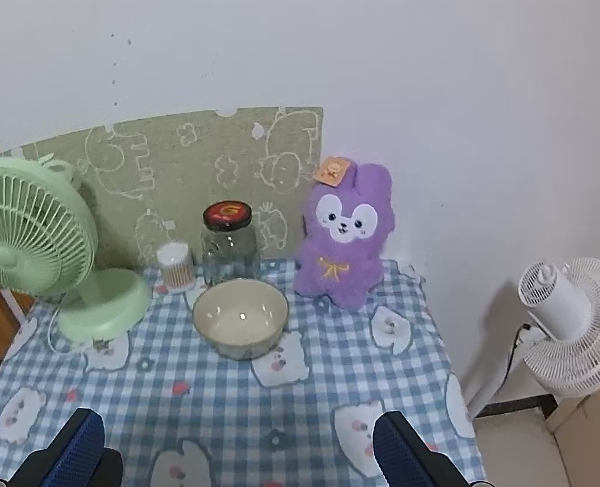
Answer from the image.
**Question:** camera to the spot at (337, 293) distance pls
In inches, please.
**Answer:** 21.7 inches

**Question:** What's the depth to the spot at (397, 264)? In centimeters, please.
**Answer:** 66.5 centimeters

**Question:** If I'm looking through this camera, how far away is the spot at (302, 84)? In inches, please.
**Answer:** 19.6 inches

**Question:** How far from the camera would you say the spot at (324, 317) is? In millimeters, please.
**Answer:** 549 millimeters

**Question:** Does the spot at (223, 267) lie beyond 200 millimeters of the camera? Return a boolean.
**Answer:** true

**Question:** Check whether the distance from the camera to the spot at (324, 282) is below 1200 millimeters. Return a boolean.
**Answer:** true

